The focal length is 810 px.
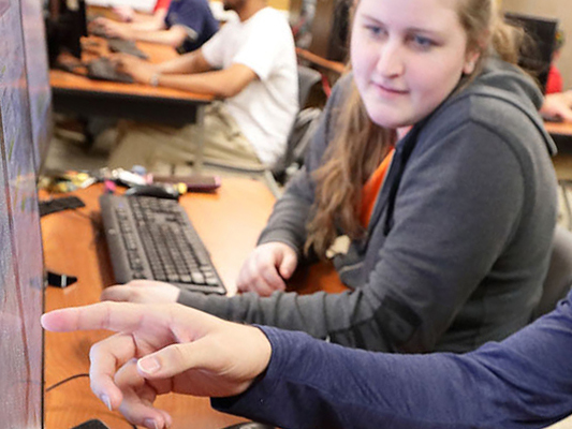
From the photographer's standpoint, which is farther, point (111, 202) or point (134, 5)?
point (134, 5)

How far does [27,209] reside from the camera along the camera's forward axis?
2.04ft

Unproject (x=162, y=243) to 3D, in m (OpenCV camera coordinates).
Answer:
(-0.20, 0.05, 1.33)

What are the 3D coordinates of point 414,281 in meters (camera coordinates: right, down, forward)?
(0.17, 0.09, 1.05)

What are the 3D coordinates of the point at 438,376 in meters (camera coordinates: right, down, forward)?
(0.17, 0.18, 0.91)

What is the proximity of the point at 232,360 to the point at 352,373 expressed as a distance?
0.15m

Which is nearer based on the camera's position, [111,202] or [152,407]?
[152,407]

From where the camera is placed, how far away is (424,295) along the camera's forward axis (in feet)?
3.47

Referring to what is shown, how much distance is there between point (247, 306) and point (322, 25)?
271cm

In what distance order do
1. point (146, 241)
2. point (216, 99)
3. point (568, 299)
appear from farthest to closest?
point (216, 99) > point (146, 241) > point (568, 299)

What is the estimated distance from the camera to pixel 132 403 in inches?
29.1

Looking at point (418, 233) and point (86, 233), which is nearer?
point (418, 233)

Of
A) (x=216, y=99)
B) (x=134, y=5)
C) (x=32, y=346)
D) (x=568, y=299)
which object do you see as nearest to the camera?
(x=32, y=346)

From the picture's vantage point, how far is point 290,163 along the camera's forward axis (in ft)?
9.09

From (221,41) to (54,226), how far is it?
1746 millimetres

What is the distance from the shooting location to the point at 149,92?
260 centimetres

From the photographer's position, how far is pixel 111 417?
85 centimetres

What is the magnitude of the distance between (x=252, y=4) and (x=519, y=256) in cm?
194

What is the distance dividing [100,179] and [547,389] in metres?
1.05

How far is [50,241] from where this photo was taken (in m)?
1.32

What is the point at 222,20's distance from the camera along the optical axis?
16.9 feet

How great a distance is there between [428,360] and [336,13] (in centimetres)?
230

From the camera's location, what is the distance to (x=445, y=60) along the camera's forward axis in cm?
117
